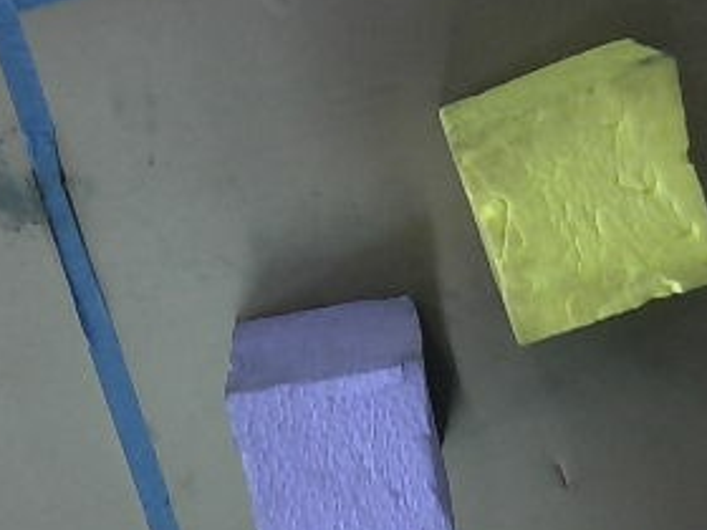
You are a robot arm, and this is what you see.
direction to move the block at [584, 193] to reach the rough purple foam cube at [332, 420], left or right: left
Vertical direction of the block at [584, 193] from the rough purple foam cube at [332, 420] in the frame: up
